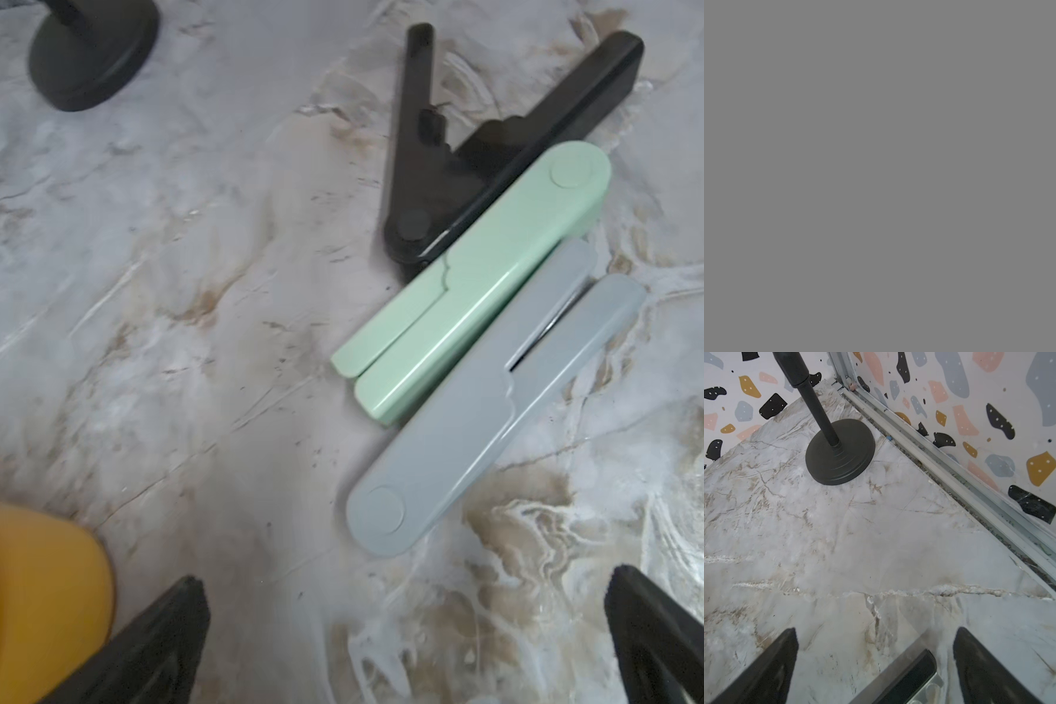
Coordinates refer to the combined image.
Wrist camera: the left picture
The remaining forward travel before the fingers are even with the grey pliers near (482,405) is 0.07 m.
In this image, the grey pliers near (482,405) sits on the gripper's right.
